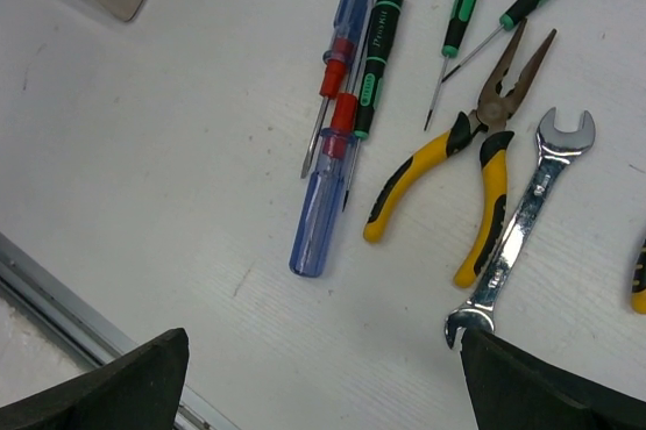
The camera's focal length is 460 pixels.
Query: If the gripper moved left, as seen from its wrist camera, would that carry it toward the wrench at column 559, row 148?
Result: no
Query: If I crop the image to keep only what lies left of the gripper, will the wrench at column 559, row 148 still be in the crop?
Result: no
